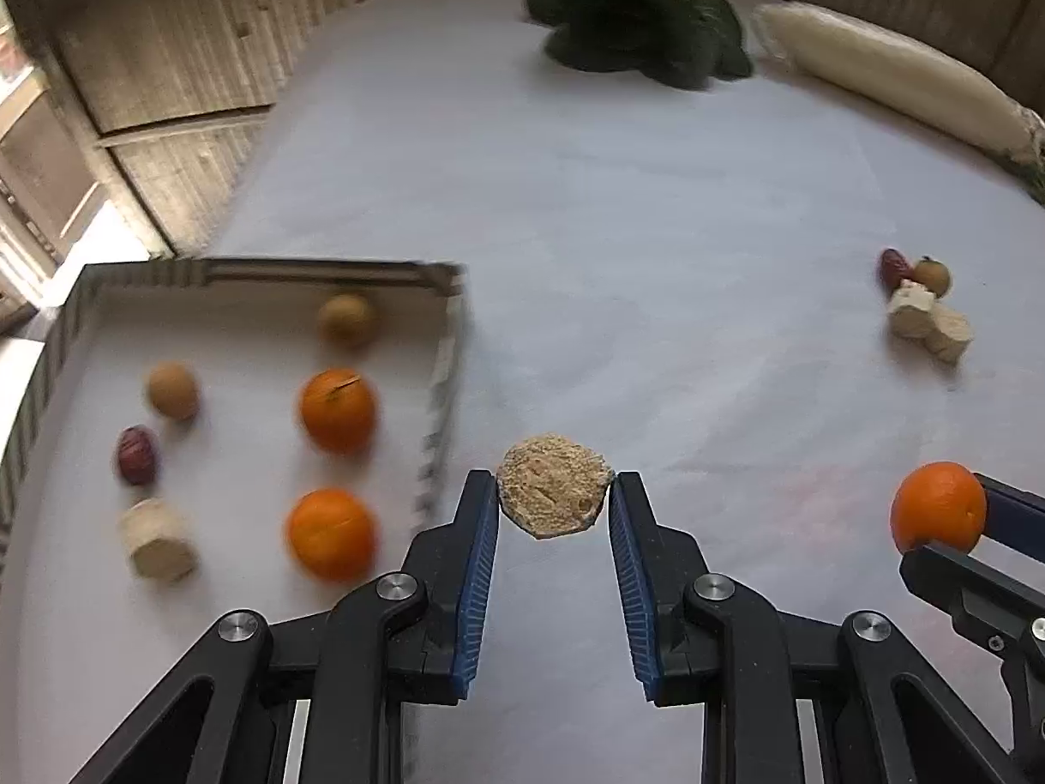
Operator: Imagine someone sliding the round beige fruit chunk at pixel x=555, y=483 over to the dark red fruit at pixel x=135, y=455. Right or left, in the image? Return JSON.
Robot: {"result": "left"}
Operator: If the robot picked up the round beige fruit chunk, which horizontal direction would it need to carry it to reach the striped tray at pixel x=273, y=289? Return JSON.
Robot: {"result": "left"}
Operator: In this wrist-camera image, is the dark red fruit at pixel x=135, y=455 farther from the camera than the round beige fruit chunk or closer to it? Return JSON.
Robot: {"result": "farther"}
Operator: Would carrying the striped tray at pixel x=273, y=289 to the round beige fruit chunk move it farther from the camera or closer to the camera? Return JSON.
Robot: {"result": "closer"}
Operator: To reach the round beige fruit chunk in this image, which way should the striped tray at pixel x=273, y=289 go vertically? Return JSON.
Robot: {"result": "down"}
